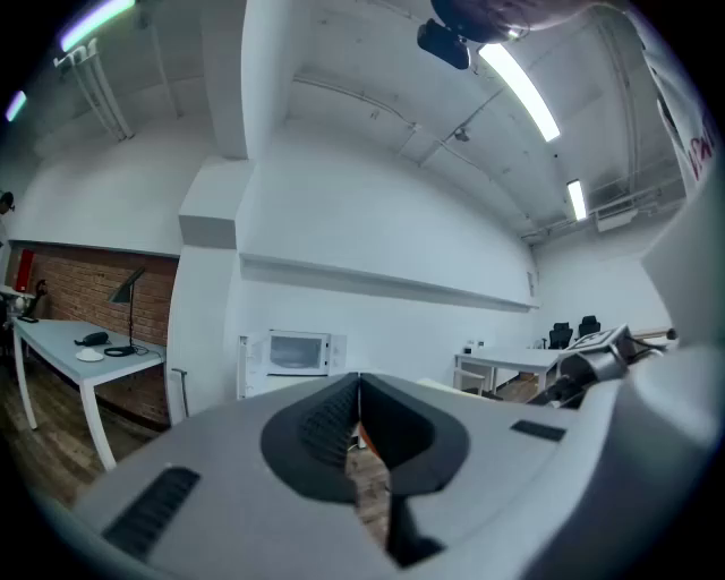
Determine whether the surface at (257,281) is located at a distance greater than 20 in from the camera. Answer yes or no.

yes

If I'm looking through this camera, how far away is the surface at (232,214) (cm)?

82.1 cm

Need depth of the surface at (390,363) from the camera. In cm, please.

142.5 cm

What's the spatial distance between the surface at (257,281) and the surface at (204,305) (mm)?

400 mm

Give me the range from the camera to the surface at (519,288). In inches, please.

95.8 in

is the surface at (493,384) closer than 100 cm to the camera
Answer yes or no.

no

